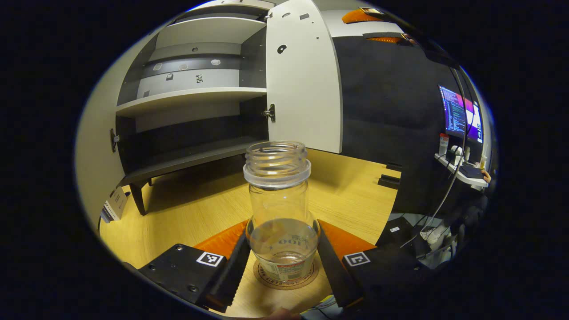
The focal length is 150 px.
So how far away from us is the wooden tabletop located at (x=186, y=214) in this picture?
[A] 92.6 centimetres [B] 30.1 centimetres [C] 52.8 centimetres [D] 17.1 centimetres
B
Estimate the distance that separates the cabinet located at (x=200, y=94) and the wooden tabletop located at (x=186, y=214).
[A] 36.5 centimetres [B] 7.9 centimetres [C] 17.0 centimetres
A
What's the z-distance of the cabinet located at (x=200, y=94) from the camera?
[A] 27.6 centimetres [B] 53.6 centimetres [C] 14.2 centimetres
A
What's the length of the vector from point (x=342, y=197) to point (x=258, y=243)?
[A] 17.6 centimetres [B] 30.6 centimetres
B
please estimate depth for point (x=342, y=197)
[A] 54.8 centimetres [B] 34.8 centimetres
B
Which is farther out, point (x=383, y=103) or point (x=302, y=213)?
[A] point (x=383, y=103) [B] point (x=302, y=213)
A
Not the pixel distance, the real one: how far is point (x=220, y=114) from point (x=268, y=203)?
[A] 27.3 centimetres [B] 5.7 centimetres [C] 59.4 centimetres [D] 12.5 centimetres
C
